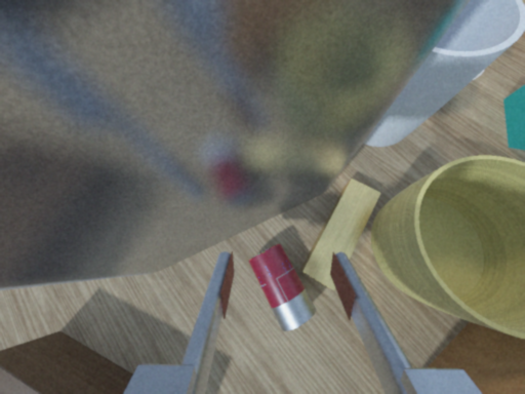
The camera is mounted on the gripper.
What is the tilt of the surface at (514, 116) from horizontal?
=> 90 deg
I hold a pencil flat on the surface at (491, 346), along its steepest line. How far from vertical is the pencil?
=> 0 deg
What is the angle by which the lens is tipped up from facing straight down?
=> 17 deg
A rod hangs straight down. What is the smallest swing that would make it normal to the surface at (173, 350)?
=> 0 deg
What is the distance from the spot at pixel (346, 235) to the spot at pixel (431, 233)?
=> 8.9 cm
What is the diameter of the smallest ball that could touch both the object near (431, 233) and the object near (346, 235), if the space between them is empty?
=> 0.9 cm
